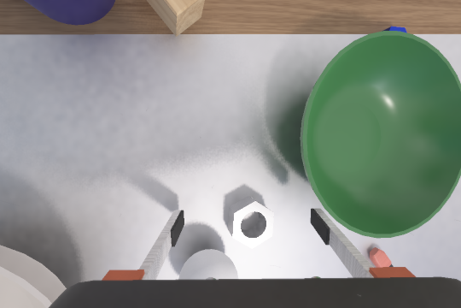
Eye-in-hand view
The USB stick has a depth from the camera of 8.6 inches.
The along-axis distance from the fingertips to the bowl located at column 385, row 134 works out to 2.4 inches.
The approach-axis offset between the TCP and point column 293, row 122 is 1.7 inches.
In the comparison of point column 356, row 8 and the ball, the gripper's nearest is the ball.
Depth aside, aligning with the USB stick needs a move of 5.1 inches to the right and 2.4 inches down.
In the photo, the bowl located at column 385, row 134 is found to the right of the gripper.
